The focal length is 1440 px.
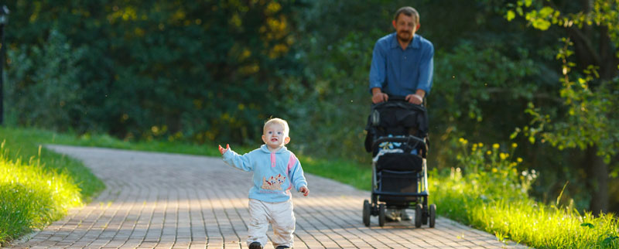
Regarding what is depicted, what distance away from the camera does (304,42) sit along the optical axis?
4559 cm

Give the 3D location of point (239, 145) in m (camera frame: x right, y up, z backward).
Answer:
(-3.29, -1.00, -67.81)

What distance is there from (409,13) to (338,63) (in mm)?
20443

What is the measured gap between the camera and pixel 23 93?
53500mm

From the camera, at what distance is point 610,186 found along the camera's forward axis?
1746 inches

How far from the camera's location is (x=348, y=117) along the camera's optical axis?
37.0 metres

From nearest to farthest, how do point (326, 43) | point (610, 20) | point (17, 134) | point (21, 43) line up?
1. point (610, 20)
2. point (17, 134)
3. point (326, 43)
4. point (21, 43)

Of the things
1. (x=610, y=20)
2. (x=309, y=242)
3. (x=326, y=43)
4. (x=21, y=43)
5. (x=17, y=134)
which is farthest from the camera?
(x=21, y=43)

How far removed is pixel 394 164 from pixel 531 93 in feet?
62.8

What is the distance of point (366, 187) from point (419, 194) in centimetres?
1004

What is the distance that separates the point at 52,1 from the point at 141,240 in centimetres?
5345

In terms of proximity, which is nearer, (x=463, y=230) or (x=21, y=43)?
(x=463, y=230)

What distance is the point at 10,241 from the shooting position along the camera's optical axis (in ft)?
37.5

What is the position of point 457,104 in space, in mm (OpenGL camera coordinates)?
(3458, 461, -33687)

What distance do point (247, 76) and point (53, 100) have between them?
15.2 meters

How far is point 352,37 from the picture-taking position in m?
31.2

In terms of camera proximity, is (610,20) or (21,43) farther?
(21,43)

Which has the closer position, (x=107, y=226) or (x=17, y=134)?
(x=107, y=226)

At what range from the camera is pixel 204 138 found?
68375 mm

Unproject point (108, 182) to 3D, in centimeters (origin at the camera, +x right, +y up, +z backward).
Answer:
(-340, -98, -2447)

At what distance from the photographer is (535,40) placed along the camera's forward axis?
3675 centimetres

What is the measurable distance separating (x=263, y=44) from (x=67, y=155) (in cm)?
3910

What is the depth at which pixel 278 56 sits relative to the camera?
66437mm
